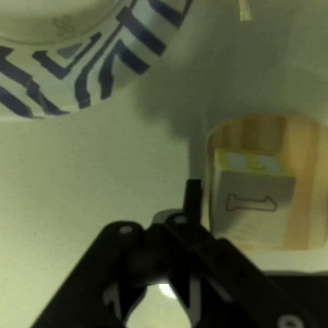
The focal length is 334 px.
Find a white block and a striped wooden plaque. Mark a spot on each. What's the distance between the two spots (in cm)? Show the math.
White block: pixel (251, 205), depth ≈ 13.1 cm
Striped wooden plaque: pixel (312, 182), depth ≈ 15.7 cm
Offset across the image ≈ 3.3 cm
Depth offset = 15.7 − 13.1 = 2.6 cm
Total distance = √(offset across the image² + depth offset²) = √(3.3² + 2.6²) = 4.2 cm
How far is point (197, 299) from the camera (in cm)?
10.3
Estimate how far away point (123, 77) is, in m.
0.12
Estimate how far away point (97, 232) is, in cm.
18.7
